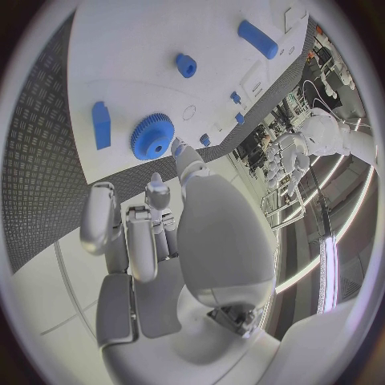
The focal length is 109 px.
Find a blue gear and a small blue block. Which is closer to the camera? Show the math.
Blue gear: pixel (152, 135), depth ≈ 11.8 cm
Small blue block: pixel (101, 124), depth ≈ 5.7 cm
Compare the depths: 5.7 < 11.8
Answer: small blue block
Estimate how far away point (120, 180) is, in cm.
19.2
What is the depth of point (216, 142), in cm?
36.4
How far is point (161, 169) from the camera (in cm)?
28.1
